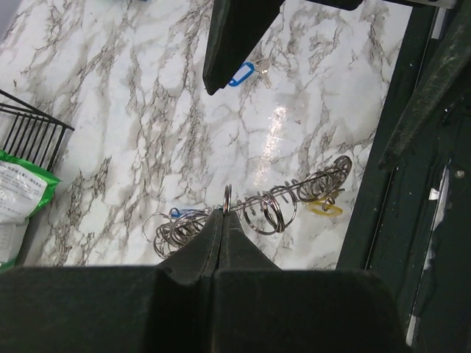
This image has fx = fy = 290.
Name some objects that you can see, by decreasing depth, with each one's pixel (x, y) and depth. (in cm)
1. black wire basket: [33, 135]; 49.3 cm
2. blue key tag: [175, 213]; 42.8 cm
3. yellow key tag: [316, 207]; 39.8 cm
4. green white plastic packet: [26, 187]; 39.3 cm

